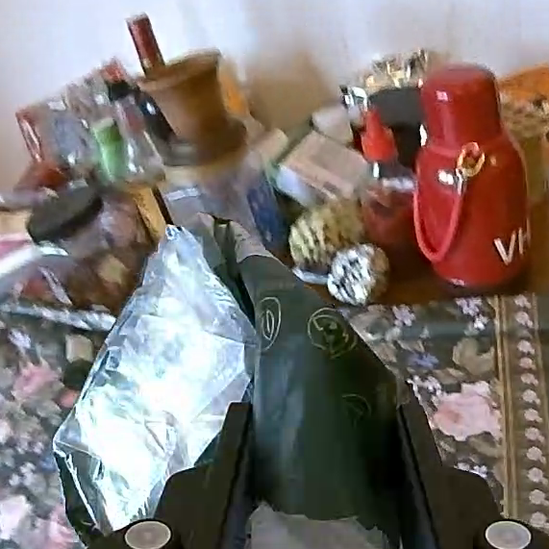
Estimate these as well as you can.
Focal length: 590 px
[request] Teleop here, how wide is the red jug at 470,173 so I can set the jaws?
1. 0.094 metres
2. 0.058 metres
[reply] 1.
